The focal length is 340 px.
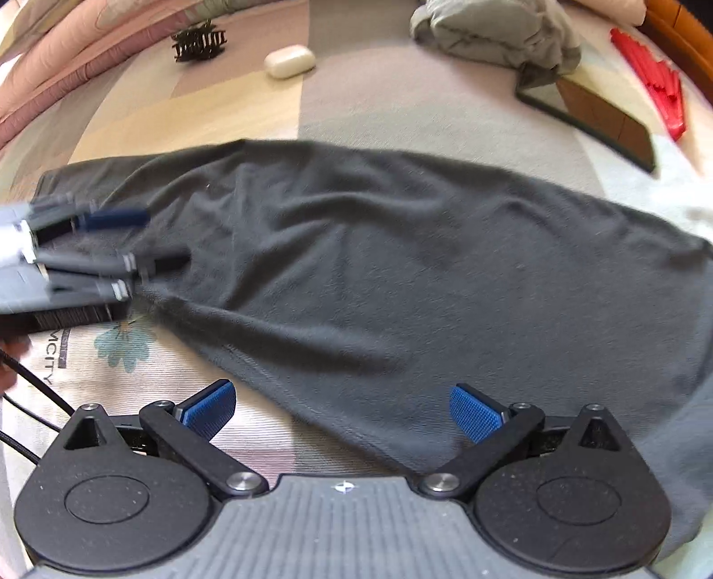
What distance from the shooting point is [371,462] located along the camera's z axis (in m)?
0.156

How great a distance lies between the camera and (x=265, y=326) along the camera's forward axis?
185 mm

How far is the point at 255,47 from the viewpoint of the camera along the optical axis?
1.081ft

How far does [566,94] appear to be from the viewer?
0.238m

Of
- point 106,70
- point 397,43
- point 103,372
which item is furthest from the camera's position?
point 106,70

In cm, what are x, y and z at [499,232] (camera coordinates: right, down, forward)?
(8.9, -3.6, 19.4)

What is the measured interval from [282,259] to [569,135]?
261 mm

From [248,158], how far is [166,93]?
0.225 metres

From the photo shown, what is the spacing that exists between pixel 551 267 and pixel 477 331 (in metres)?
0.066

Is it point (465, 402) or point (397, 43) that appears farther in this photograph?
point (397, 43)

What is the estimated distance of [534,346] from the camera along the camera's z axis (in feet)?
0.549

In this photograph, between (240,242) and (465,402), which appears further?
(240,242)

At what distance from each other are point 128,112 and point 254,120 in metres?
0.230

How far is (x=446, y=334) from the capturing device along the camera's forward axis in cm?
17.6

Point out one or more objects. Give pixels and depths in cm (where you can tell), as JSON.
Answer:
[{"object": "pink quilt", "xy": [44, 74]}, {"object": "dark-framed flat panel", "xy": [589, 115], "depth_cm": 22.8}, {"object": "crumpled light grey garment", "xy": [495, 31]}, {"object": "patterned bed cover", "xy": [347, 110], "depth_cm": 25.2}, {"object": "white oval case", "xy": [291, 61], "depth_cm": 27.3}, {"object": "dark grey garment", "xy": [378, 277], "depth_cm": 19.3}]

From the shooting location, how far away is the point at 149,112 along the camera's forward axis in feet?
1.004

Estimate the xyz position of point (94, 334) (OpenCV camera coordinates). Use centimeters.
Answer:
(-20.9, 3.3, 20.6)

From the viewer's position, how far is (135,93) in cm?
33.7
